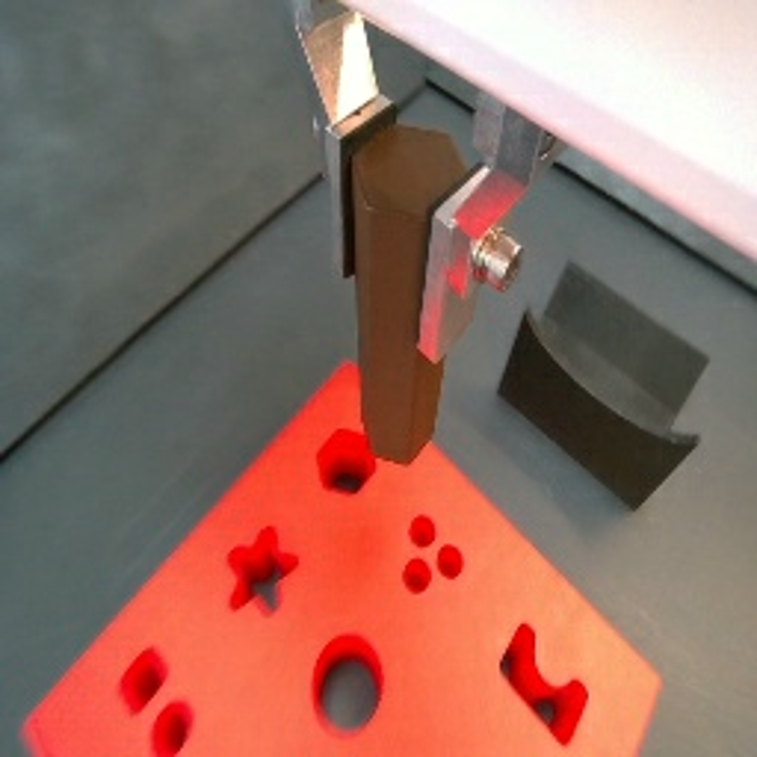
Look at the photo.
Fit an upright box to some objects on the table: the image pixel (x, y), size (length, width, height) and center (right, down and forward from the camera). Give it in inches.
- black curved block: [601, 379]; [4.6, 4.3, 2.5]; [6.9, -0.3, 13.9] in

